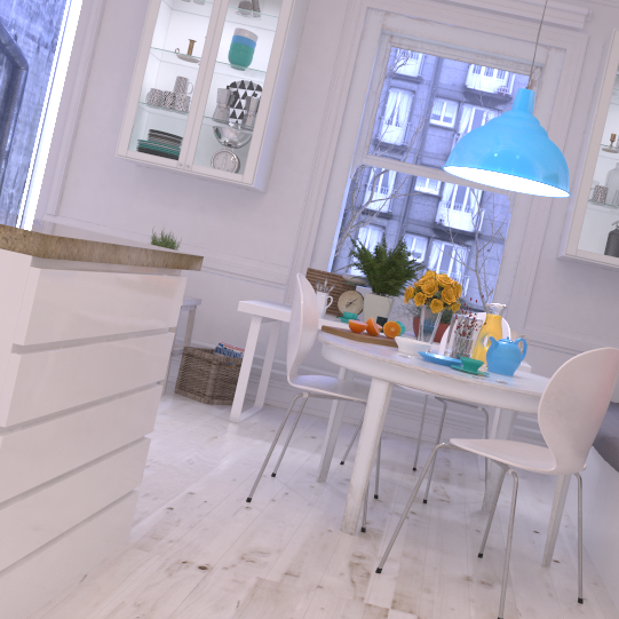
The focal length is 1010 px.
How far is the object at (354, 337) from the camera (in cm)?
419.2
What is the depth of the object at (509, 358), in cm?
401.6
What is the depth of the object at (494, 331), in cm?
418.5
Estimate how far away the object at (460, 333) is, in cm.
421.6
